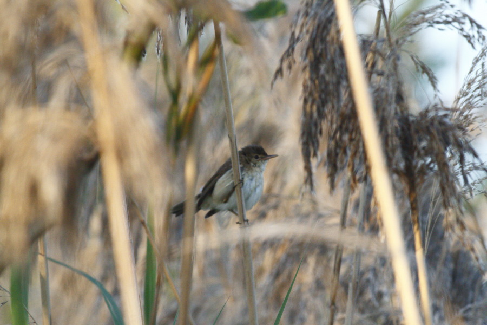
the bird at column 226, row 184 physical width: 53mm
real length of the bird at column 226, row 184: 122mm
measured depth of the bird at column 226, row 184: 749mm
